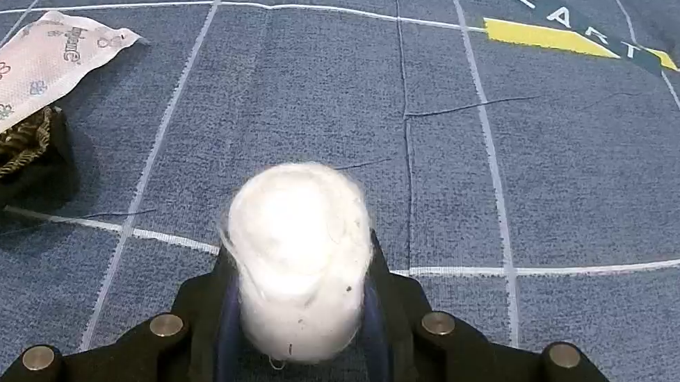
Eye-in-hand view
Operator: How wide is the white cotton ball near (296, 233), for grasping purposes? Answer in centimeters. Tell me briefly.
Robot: Roughly 3.2 cm.
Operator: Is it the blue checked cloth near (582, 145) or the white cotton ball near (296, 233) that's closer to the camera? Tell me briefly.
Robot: The white cotton ball, I think.
